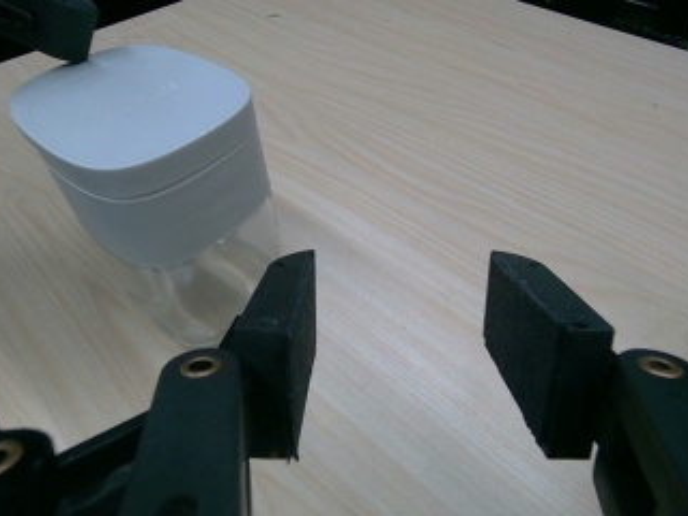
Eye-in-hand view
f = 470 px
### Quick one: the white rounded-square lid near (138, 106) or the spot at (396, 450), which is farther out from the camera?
The spot at (396, 450)

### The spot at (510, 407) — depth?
Roughly 0.213 metres

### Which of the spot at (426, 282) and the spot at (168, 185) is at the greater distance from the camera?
The spot at (426, 282)

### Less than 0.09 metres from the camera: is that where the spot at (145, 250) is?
No

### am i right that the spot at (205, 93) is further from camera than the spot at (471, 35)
No

